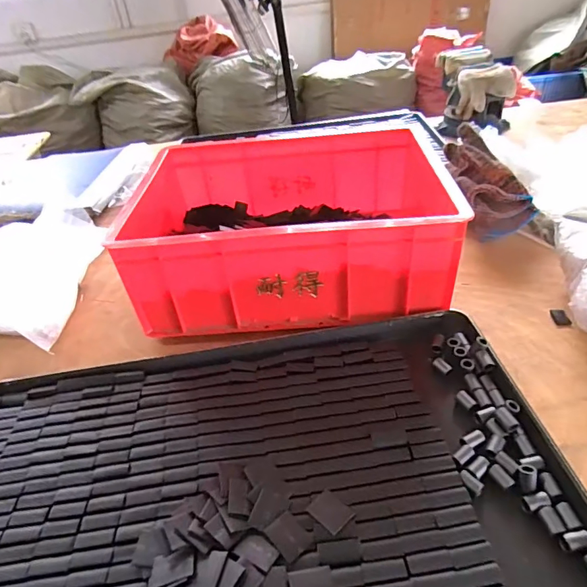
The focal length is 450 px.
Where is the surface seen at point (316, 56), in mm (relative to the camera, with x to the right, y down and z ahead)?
(133, -1388, 2628)

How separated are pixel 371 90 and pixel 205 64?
2.906 feet

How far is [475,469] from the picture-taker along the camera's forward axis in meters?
0.396

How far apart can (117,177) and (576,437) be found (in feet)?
3.025

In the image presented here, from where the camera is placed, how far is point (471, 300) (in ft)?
1.907

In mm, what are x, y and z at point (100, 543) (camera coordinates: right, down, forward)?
(-160, 208, 373)

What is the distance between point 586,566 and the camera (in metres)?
0.336

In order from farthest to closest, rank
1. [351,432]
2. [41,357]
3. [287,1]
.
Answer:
[287,1] > [41,357] > [351,432]

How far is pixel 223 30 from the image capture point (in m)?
2.327

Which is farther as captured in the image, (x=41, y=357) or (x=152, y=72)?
(x=152, y=72)

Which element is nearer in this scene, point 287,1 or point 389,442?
point 389,442

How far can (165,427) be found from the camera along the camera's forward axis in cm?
45.8

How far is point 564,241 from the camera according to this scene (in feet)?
1.878

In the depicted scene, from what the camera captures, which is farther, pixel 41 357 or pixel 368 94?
pixel 368 94

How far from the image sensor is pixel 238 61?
7.214 feet

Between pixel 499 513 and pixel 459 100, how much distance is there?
923 mm

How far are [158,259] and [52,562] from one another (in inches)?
11.64

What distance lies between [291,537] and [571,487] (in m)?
0.236

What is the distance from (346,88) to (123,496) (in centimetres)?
222.8

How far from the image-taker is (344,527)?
363 millimetres

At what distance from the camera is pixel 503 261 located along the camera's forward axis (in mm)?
648

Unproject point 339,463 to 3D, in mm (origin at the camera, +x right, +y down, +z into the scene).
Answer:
(42, 155, 409)

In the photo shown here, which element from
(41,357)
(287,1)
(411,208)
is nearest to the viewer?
(41,357)
